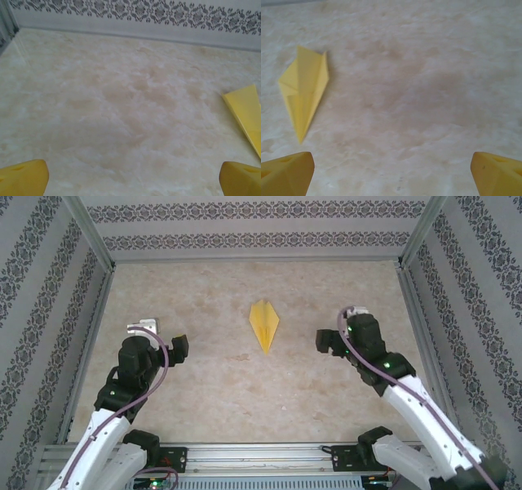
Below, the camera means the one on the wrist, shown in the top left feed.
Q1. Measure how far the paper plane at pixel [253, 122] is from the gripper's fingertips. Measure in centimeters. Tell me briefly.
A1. The paper plane at pixel [253, 122] lies roughly 35 cm from the fingertips.

